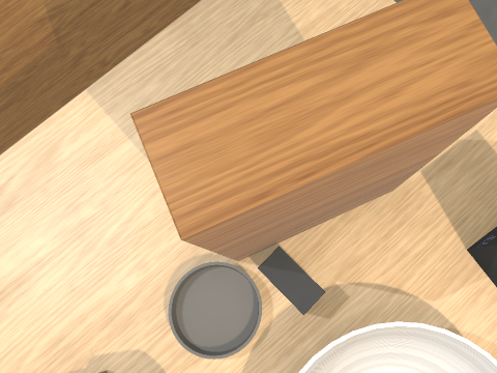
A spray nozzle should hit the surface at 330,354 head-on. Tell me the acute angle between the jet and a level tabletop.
about 30°

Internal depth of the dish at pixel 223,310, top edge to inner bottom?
about 1.1 cm

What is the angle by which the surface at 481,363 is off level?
about 63°

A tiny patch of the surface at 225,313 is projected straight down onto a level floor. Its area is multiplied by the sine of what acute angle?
about 90°

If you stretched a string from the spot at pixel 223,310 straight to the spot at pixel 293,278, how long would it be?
about 6.9 cm

